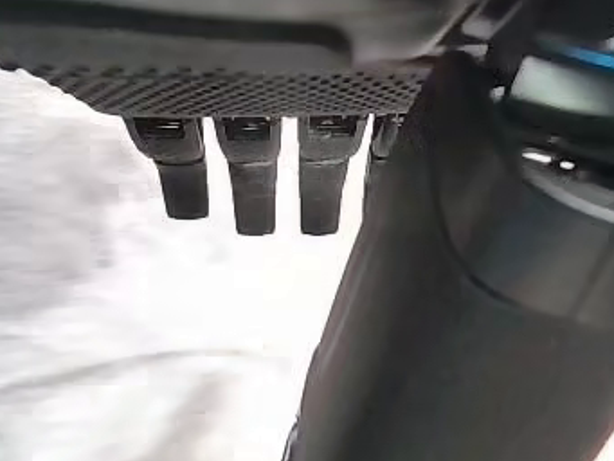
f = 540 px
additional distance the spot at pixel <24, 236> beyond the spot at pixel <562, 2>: 440 mm
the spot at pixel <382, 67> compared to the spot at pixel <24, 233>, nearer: the spot at pixel <382, 67>
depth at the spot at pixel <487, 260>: 51 mm
